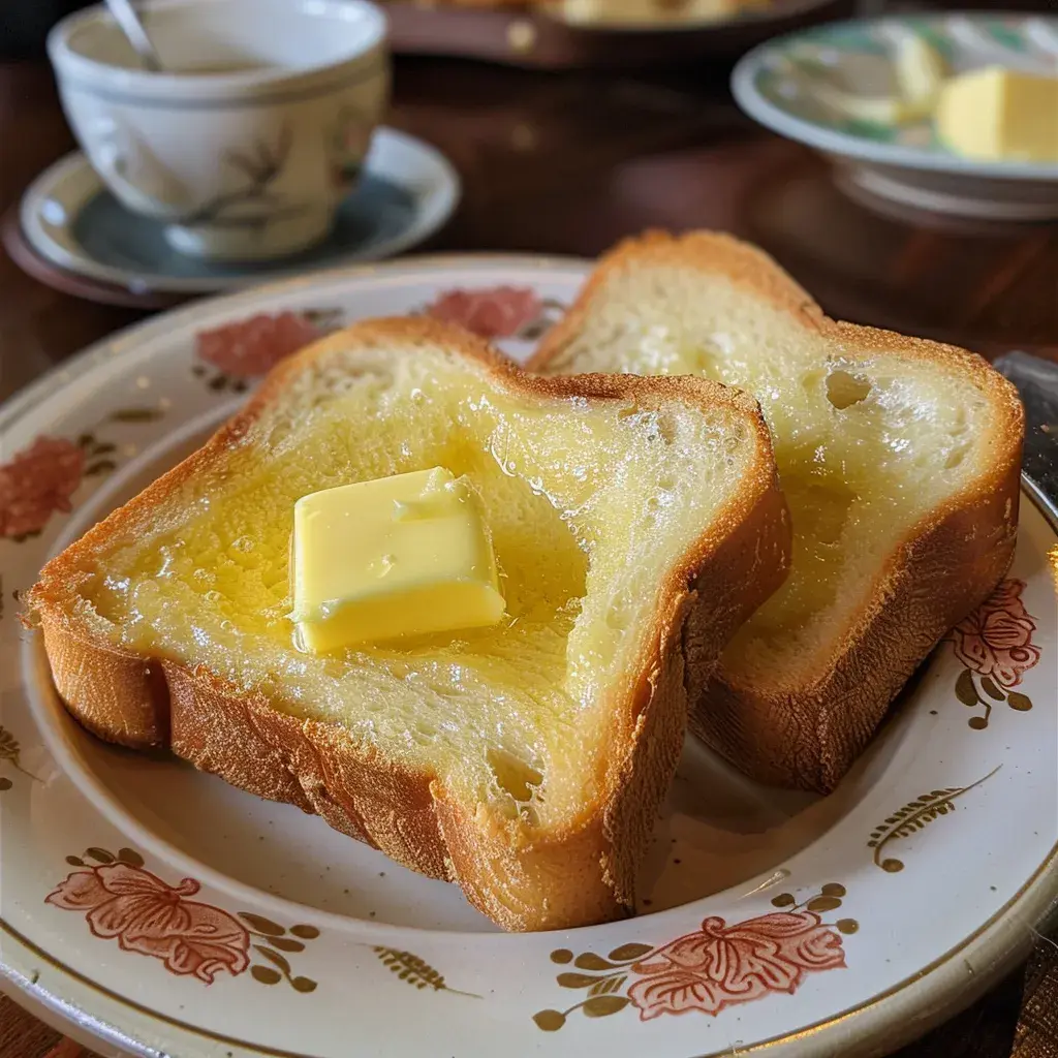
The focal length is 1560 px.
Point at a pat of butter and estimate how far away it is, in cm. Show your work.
Pixel: (393, 562)
Edge pixels: (296, 581), (490, 540)
Size in pixels = √((490 − 296)² + (581 − 540)²) = 198 px
True size ≈ 3.5 cm
Depth = focal length × true size ÷ size in pixels = 1560 × 3.5 ÷ 198 = 27.6 cm
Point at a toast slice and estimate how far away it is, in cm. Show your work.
Pixel: (468, 706)
Edge pixels: (44, 636), (780, 579)
Size in pixels = √((780 − 44)² + (636 − 579)²) = 738 px
True size ≈ 13.1 cm
Depth = focal length × true size ÷ size in pixels = 1560 × 13.1 ÷ 738 = 27.7 cm
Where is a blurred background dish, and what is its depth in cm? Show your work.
Pixel: (153, 265)
Edge pixels: (7, 236), (455, 205)
Size in pixels = √((455 − 7)² + (236 − 205)²) = 449 px
True size ≈ 13.0 cm
Depth = focal length × true size ÷ size in pixels = 1560 × 13.0 ÷ 449 = 45.2 cm
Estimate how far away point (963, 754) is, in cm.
26.3
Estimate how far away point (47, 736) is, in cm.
28.0
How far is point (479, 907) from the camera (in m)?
0.259
